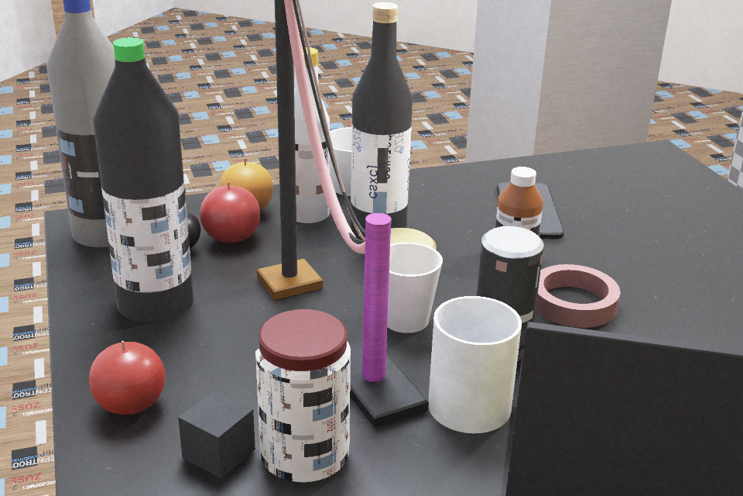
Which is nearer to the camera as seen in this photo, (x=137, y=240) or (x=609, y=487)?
(x=609, y=487)

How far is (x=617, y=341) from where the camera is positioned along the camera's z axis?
69.7 centimetres

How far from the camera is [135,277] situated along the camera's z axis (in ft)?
3.44

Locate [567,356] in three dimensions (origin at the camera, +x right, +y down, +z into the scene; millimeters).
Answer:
(148, 82, 717)

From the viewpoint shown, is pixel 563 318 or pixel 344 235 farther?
pixel 563 318

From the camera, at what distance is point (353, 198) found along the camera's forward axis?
49.22 inches

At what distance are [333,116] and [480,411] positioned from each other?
113.67 inches

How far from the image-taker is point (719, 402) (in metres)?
0.71

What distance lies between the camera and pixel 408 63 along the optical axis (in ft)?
14.09

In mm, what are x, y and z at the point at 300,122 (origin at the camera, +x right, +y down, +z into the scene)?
(-91, -161, 1226)

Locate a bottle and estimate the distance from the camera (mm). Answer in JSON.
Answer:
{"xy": [73, 111], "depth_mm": 1134}

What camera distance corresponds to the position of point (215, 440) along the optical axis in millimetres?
843

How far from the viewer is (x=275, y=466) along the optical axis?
85.3 cm

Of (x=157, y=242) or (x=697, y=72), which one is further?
(x=697, y=72)

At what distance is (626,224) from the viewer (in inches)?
51.69

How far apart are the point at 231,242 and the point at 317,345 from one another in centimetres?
44.9

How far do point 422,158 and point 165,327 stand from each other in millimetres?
2383

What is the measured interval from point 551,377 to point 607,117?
1943 mm
